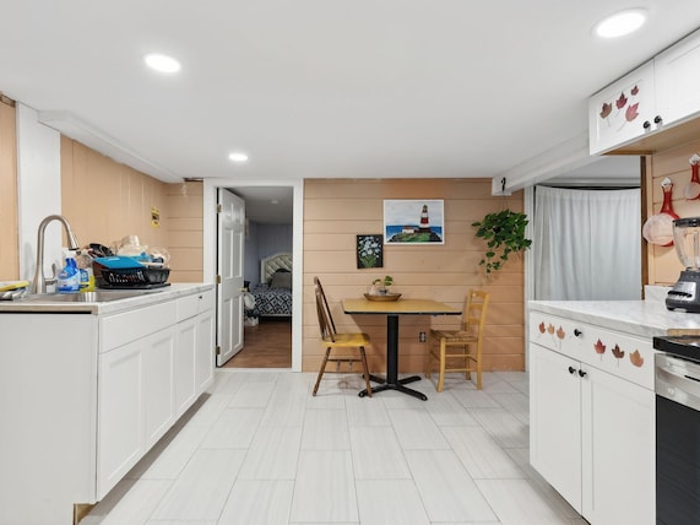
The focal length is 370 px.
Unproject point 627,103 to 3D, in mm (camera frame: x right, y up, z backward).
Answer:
(1357, 779, -1850)

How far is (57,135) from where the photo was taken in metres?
2.34

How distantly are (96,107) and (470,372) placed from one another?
12.2ft

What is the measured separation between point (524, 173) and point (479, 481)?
2619 mm

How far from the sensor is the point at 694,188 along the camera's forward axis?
196 cm

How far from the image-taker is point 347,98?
2.06m

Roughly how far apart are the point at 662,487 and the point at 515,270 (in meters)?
3.05

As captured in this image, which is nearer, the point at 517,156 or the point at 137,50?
the point at 137,50

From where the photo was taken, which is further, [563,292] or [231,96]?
[563,292]

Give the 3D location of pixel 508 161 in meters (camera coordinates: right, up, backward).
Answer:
(1.44, 0.92, -3.40)

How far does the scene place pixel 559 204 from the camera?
4.34 m

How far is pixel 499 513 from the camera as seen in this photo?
178cm

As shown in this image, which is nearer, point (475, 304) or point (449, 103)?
point (449, 103)

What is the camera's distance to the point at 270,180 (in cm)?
397

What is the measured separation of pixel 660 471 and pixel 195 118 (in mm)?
2792

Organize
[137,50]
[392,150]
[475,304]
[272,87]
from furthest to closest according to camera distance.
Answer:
[475,304] > [392,150] > [272,87] > [137,50]

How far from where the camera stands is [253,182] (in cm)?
398

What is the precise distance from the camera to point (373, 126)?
2.50m

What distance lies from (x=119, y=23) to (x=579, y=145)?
289 cm

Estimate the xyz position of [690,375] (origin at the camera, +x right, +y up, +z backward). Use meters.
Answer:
(1.03, -0.34, -1.15)

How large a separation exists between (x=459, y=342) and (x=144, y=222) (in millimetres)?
3253

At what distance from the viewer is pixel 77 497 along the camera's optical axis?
1.59 meters

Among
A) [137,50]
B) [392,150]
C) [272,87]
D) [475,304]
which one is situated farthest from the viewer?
[475,304]
